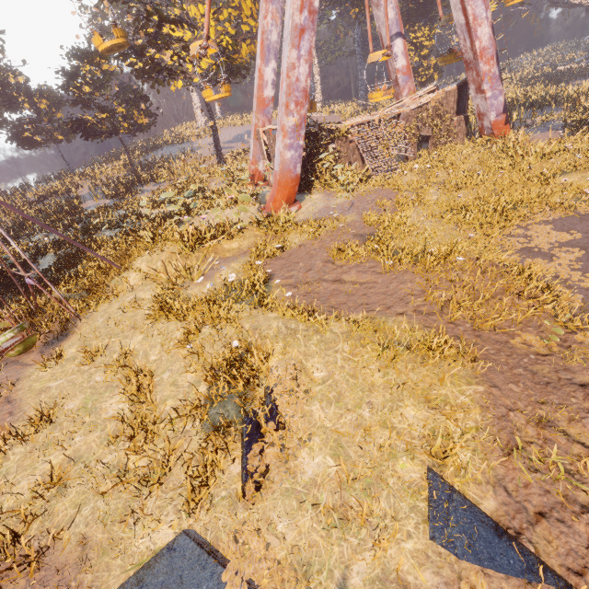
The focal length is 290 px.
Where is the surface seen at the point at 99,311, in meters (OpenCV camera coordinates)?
(-7.30, 0.64, 11.04)

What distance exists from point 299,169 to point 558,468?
1563cm

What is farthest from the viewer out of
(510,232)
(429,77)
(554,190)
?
(429,77)

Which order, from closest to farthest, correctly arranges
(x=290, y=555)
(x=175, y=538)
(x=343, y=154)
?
1. (x=290, y=555)
2. (x=175, y=538)
3. (x=343, y=154)

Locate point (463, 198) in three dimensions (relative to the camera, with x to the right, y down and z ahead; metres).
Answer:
(7.91, -4.51, 13.80)

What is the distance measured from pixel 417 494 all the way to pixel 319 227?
391 inches

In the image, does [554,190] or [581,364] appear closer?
[581,364]

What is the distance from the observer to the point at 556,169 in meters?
13.3

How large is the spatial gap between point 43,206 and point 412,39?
142ft

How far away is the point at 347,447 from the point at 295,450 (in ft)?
2.88

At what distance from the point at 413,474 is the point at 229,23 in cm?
3064

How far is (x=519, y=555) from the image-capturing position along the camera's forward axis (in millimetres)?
3244

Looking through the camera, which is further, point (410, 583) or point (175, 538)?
point (175, 538)

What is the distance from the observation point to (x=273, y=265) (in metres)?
10.9

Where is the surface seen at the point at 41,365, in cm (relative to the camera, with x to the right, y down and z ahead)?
(-752, 212, 877)

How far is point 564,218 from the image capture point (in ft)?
35.2

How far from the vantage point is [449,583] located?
3.34 meters

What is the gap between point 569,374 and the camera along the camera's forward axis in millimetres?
5242

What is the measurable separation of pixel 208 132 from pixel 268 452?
5667 cm

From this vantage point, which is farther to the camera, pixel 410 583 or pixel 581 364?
pixel 581 364

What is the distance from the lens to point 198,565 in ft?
13.4

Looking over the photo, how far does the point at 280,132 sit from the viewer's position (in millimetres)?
15492

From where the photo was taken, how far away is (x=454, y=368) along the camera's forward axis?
17.7 ft
